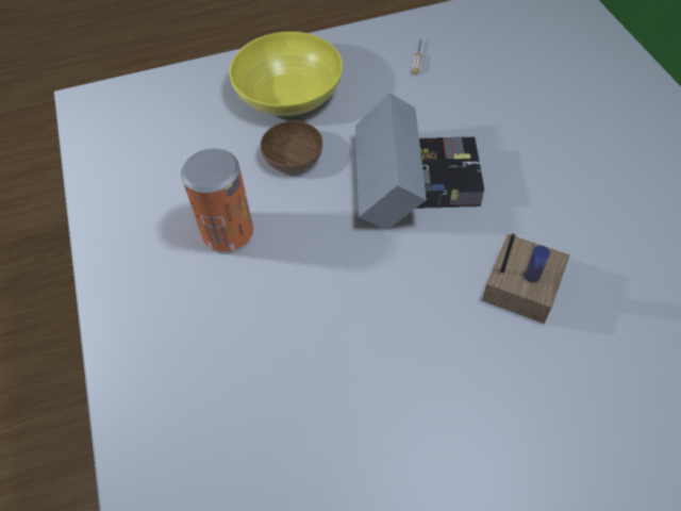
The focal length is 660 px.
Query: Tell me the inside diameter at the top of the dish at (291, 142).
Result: ~3in
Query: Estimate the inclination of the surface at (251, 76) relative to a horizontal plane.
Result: ~43 deg
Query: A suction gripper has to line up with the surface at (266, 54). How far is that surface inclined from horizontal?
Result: ~53 deg
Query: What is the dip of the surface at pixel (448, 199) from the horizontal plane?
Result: ~90 deg
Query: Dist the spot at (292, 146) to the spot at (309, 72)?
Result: ~6in
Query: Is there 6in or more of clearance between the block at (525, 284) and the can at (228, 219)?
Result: Yes
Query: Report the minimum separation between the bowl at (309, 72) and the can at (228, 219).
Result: ~6in
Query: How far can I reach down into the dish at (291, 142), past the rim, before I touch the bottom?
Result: ~1in
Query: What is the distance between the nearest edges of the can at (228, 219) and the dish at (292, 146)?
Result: ~3in
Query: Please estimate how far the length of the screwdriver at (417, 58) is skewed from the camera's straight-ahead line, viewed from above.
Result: ~13 deg
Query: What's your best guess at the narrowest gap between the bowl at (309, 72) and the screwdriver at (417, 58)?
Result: ~4in
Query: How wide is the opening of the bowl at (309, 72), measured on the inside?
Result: ~6in
